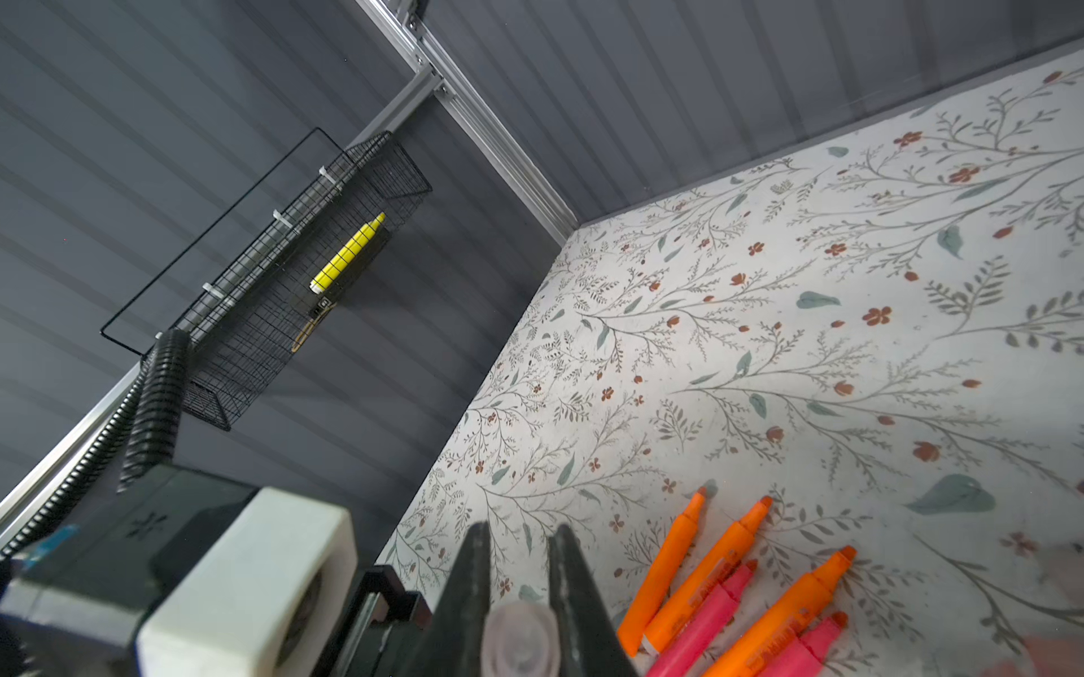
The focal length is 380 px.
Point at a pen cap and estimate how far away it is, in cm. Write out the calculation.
Position in the image: (519, 640)
Edge pixels: (483, 637), (559, 637)
Apparent span = 559 - 483 = 76 px
Physical span: about 1.2 cm
Distance from the camera = focal length * physical span / apparent span = 380 * 1.2 / 76 = 6.0 cm
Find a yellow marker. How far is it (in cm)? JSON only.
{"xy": [349, 251], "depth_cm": 46.0}
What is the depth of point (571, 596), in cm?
6.5
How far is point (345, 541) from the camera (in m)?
0.079
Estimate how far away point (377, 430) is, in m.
0.612
